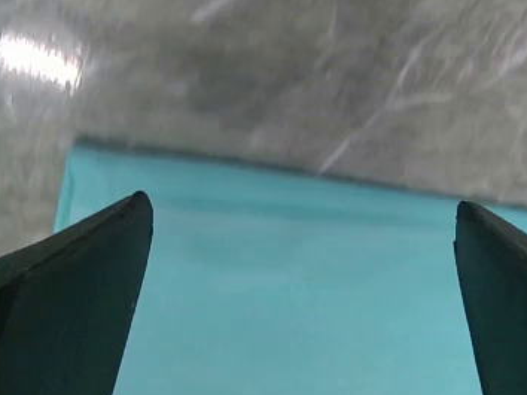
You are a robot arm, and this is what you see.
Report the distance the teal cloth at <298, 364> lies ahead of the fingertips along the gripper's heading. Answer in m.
0.017 meters or so.

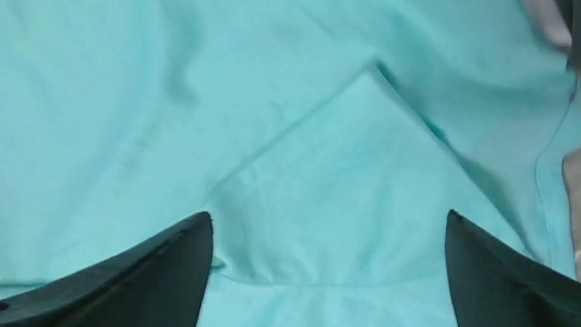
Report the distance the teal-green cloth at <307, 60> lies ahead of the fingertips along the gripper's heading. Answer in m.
0.129 meters or so.

